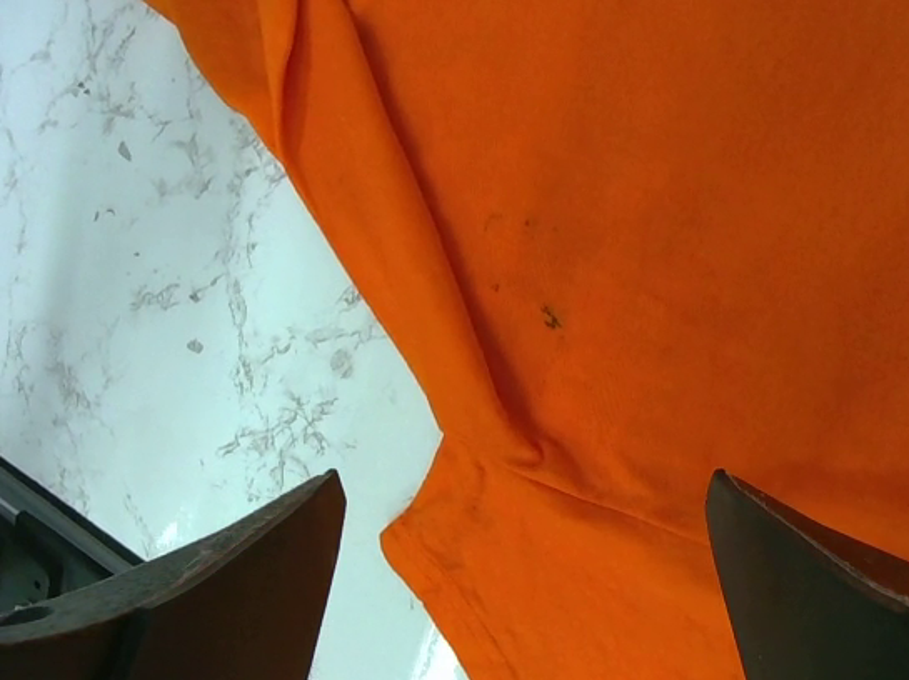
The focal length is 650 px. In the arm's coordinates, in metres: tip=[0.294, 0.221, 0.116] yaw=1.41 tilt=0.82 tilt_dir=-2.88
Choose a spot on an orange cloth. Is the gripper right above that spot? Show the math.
Orange cloth: pixel (664, 242)
Where the gripper would land: (633, 424)
Offset right in the picture ~ 0.011 m
Offset up in the picture ~ 0.066 m
Picture right, in the arm's axes = (cos(yaw), sin(yaw)) = (cos(1.41), sin(1.41)) = (0.160, 0.987)
Picture up, in the arm's axes = (-sin(yaw), cos(yaw)) = (-0.987, 0.160)
Move = offset right * picture right + offset up * picture up = 0.011 * (0.160, 0.987) + 0.066 * (-0.987, 0.160) = (-0.063, 0.021) m
Target = tip + move = (0.294, 0.221) + (-0.063, 0.021) = (0.231, 0.242) m
Length of the move = sqrt((-0.063)**2 + 0.021**2) = 0.066 m
Lined up (within 0.02 m)? 0.066 >= 0.02, so no
